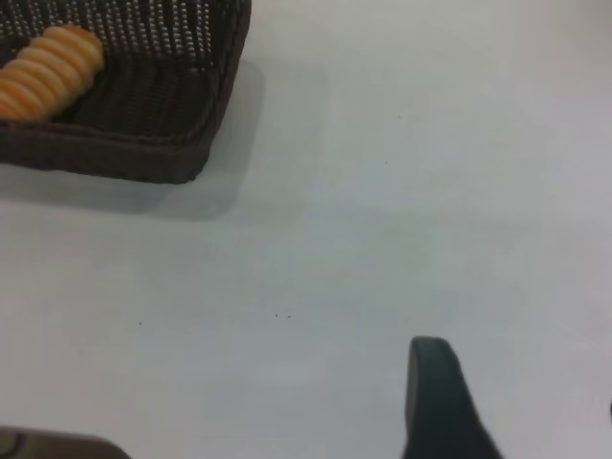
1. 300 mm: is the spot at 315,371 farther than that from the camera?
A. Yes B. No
A
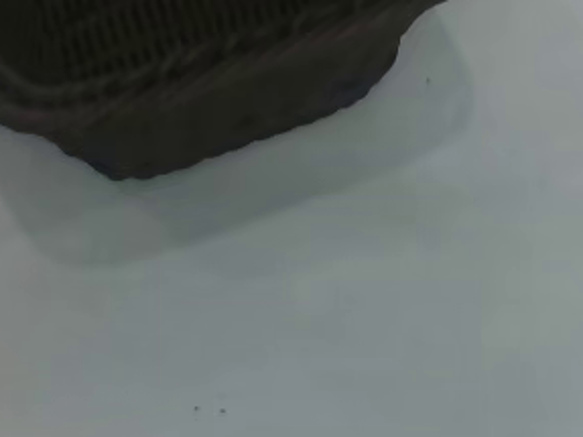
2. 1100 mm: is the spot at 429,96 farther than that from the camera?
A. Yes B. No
B
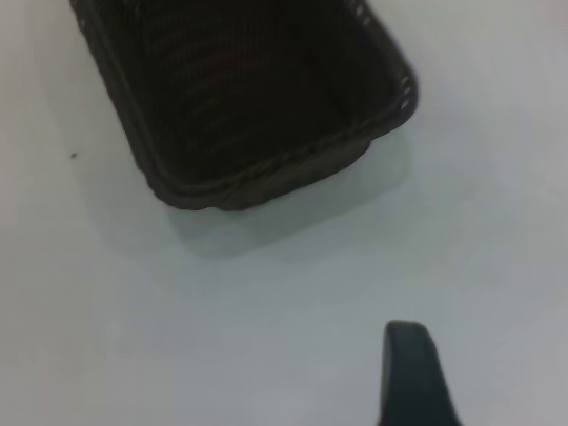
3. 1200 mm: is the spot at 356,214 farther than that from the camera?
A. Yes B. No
B
